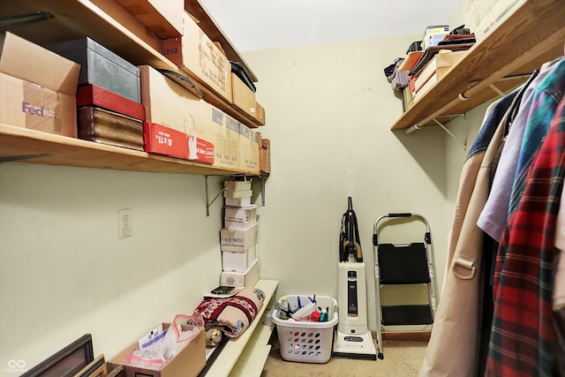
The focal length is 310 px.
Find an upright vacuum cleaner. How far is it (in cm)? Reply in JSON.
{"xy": [351, 296], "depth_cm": 220.4}
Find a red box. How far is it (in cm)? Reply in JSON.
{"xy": [176, 144], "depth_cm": 107.6}
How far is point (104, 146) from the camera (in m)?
0.81
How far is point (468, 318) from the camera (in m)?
0.78
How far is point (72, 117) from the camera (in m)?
0.80
